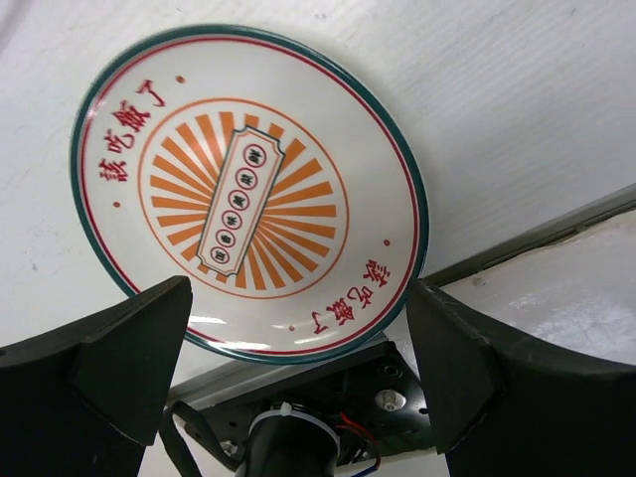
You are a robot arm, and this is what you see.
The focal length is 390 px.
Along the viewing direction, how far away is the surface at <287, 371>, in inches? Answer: Around 10.4 in.
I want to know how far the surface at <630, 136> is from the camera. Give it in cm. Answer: Roughly 15.8 cm.
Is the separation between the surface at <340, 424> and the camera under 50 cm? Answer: yes
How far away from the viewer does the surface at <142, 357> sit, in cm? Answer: 11.0 cm.
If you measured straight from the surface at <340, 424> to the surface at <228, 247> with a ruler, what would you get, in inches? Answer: Just about 6.0 in.
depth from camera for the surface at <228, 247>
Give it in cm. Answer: It's about 22.1 cm away.
